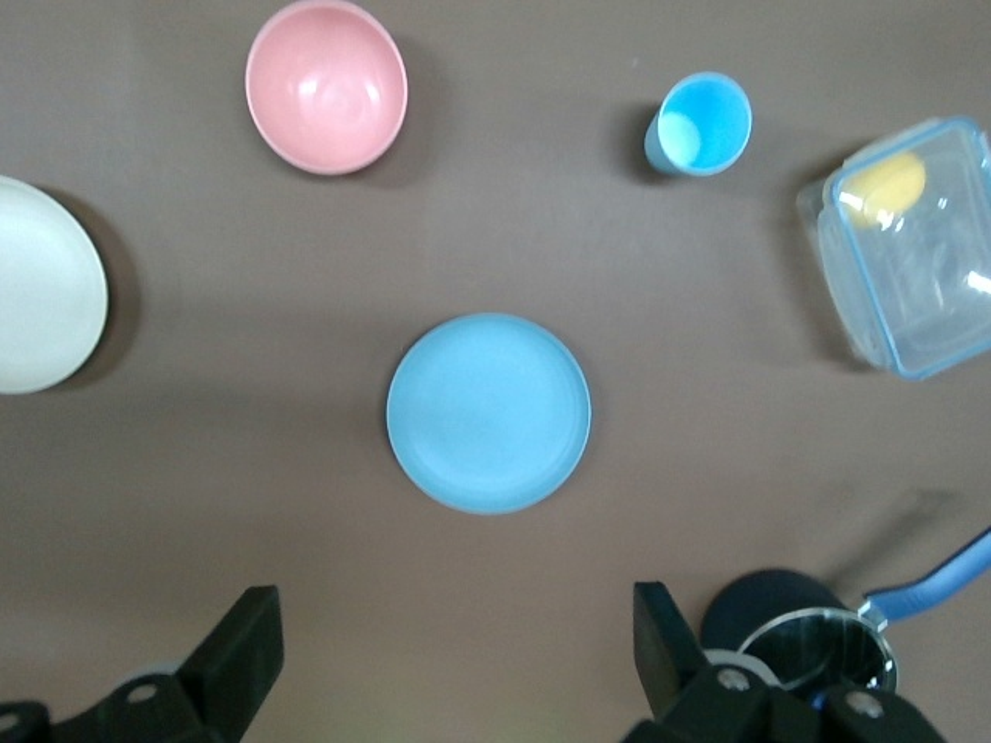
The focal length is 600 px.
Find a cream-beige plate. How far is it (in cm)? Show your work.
Pixel: (39, 285)
Edges: (54, 198), (54, 386)
Size in the image = 386 − 198 = 188 px
True size ≈ 17.4 cm
Depth = focal length × true size / size in the image = 600 × 17.4 / 188 = 55.5 cm
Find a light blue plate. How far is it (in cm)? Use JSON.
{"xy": [488, 412], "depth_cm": 60.6}
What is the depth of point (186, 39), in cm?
53.5
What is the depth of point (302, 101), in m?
0.528
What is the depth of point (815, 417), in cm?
62.0
